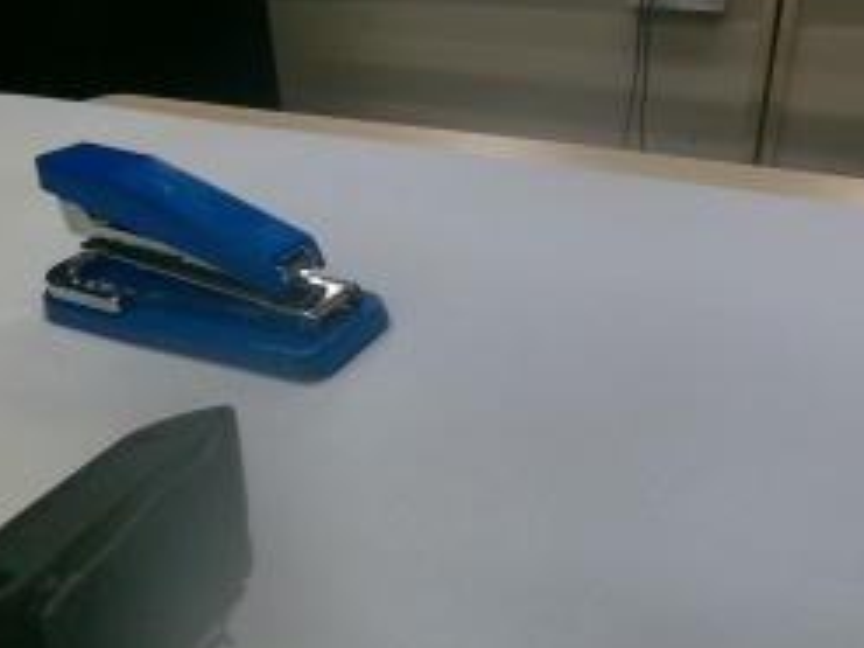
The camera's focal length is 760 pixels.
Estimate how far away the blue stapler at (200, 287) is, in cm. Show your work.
True size ≈ 5.8 cm
Opposite edges: (186, 351), (223, 191)
Size in the image = √((223 − 186)² + (351 − 191)²) = 164 px
Distance = focal length × true size / size in the image = 760 × 5.8 / 164 = 26.9 cm
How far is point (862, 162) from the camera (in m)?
1.405
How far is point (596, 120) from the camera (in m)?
1.490
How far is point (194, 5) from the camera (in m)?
1.133
